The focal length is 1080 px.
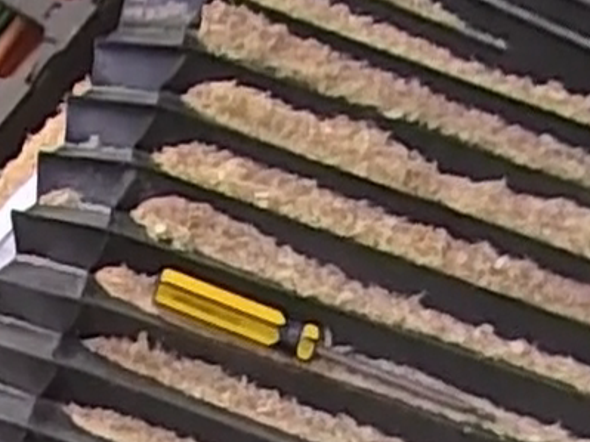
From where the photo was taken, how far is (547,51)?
681 millimetres

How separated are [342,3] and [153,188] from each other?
197mm

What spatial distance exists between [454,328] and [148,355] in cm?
16.1

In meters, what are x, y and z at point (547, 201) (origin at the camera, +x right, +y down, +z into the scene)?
(0.139, -0.011, 0.610)

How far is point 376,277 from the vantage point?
57.5cm

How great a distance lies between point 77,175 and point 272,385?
0.153 metres

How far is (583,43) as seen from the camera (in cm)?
67.6

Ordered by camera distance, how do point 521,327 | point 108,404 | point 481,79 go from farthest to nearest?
point 481,79
point 521,327
point 108,404

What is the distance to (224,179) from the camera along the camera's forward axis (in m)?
0.584

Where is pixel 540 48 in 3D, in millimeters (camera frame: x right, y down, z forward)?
(151, -107, 685)

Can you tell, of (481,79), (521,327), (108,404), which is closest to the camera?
(108,404)

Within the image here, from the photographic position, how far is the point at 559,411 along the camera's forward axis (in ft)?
1.847

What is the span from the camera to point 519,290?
589 mm

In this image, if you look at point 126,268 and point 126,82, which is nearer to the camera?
point 126,268

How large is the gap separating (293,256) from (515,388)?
0.430 feet

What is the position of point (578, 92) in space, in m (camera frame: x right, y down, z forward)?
(0.168, -0.076, 0.660)

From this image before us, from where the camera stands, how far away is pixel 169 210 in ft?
1.860

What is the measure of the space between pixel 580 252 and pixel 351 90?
0.157 meters

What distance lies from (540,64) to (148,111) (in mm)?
245

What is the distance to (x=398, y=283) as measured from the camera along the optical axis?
0.577 metres

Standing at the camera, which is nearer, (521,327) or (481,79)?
(521,327)

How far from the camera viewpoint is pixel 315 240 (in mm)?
580
